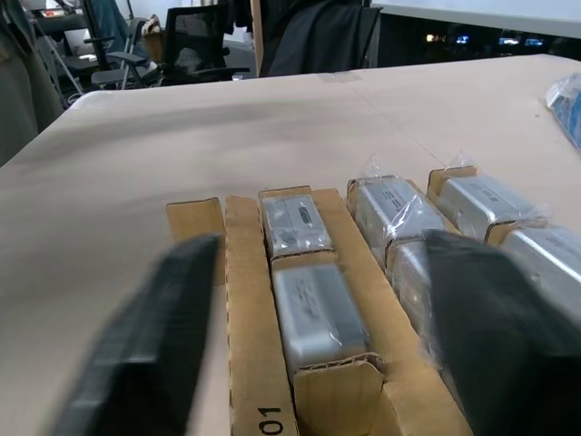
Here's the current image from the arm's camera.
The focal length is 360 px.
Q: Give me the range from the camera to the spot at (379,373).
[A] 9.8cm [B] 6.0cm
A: A
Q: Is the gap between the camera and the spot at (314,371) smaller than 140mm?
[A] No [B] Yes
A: B
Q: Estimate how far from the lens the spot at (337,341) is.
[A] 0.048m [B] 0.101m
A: B
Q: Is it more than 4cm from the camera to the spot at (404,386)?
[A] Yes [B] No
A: A
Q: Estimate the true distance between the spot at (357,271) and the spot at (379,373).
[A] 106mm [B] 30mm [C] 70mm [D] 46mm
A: D
